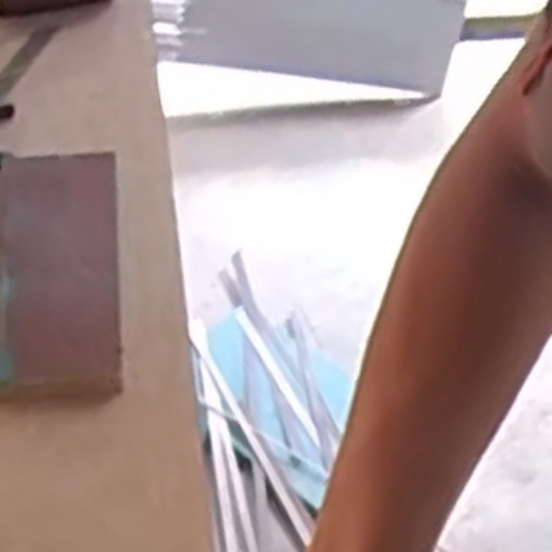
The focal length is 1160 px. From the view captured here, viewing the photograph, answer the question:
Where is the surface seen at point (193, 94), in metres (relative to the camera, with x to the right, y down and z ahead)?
(-0.166, -0.363, 2.337)

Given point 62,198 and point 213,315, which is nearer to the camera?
point 62,198

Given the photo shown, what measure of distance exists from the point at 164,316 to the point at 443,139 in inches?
64.54

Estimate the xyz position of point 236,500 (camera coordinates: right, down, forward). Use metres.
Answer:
(-0.058, 0.328, 1.695)

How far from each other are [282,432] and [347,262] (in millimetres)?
388

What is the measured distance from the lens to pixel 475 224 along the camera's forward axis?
1.580 feet

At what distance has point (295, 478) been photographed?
1.729m

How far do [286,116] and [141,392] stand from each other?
1.716 meters

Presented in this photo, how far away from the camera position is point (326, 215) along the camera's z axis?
6.980 ft

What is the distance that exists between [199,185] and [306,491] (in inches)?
27.29

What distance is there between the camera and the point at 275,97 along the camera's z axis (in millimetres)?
2401

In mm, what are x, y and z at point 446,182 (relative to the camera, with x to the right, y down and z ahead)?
(71, -39, 491)

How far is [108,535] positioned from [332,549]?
21.5cm

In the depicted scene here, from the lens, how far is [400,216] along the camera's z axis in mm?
2139

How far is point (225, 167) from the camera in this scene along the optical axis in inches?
87.49

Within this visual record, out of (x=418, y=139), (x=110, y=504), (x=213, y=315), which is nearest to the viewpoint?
(x=110, y=504)

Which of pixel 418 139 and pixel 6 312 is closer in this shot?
pixel 6 312

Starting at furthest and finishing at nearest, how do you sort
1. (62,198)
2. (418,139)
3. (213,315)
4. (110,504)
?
(418,139) > (213,315) > (62,198) > (110,504)

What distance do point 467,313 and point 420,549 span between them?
0.097 m

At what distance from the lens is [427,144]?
2.303 meters

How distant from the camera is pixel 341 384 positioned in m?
1.856

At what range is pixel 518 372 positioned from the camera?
491 millimetres

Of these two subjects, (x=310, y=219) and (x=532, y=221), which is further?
(x=310, y=219)
